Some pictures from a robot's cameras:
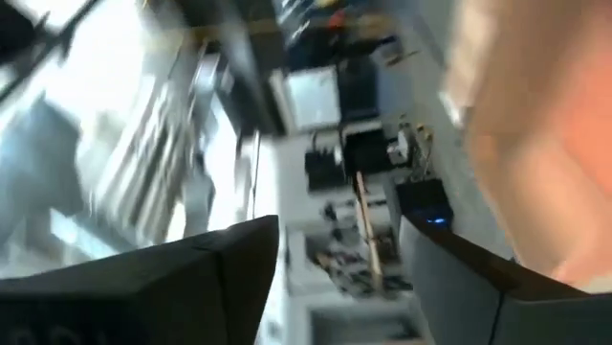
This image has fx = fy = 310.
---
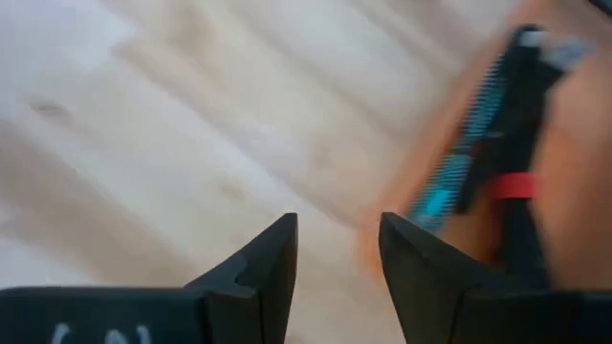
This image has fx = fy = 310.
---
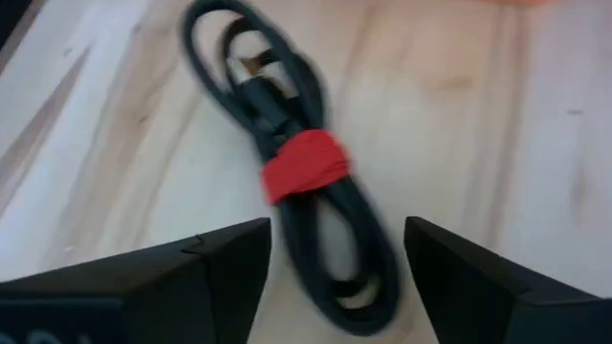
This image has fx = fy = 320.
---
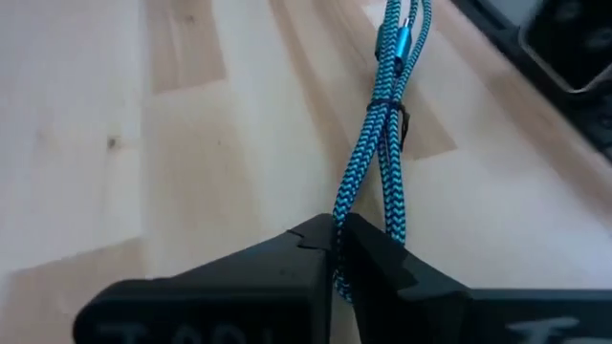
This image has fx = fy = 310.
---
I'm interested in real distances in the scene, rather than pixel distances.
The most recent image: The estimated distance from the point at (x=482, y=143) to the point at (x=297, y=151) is 0.07 meters.
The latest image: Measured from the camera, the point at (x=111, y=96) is 0.14 meters away.
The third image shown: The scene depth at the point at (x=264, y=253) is 0.10 meters.
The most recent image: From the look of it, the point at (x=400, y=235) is 0.10 meters from the camera.
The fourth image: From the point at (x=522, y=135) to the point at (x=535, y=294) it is 0.11 meters.
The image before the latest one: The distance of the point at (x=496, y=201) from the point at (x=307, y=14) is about 0.12 meters.
